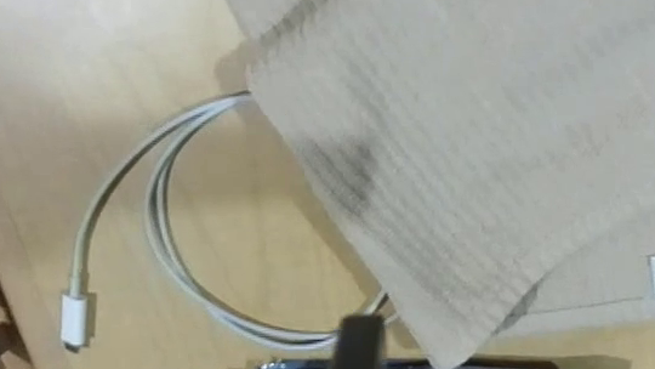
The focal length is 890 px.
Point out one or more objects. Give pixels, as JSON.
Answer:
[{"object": "looped white cable", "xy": [160, 220]}]

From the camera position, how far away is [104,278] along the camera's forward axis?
43.9 centimetres

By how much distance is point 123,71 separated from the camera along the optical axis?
1.309 ft

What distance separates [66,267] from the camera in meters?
0.442

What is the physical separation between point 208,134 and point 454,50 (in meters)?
0.121

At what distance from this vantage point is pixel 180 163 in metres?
0.410

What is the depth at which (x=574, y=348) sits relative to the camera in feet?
1.328

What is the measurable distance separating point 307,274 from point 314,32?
0.124m

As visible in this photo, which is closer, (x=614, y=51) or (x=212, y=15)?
(x=614, y=51)

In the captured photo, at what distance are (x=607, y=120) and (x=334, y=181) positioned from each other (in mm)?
113

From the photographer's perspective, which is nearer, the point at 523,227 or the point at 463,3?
the point at 463,3

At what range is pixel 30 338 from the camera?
18.14 inches

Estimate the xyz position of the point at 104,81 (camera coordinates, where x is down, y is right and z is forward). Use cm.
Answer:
(-4.2, -9.2, 40.3)

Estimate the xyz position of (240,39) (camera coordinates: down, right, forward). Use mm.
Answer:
(-59, -34, 383)

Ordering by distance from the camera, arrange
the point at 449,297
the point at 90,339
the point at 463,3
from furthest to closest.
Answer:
1. the point at 90,339
2. the point at 449,297
3. the point at 463,3

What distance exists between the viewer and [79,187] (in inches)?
16.69

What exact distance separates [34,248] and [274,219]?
11.7 cm

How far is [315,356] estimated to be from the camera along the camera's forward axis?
434mm
